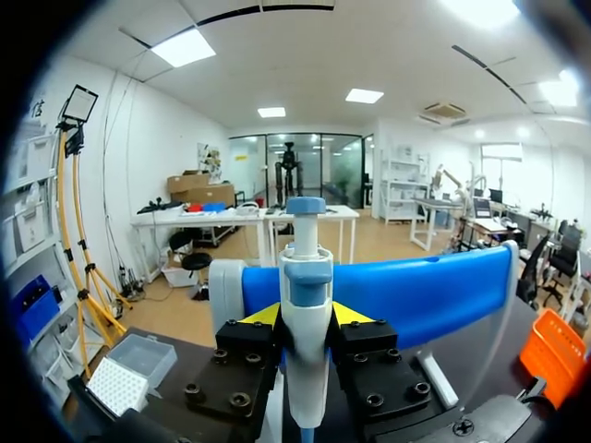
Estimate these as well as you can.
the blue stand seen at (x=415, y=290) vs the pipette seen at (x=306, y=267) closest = pipette
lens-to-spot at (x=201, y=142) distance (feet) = 11.4
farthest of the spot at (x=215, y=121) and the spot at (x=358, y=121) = spot at (x=358, y=121)
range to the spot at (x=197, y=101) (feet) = 8.5
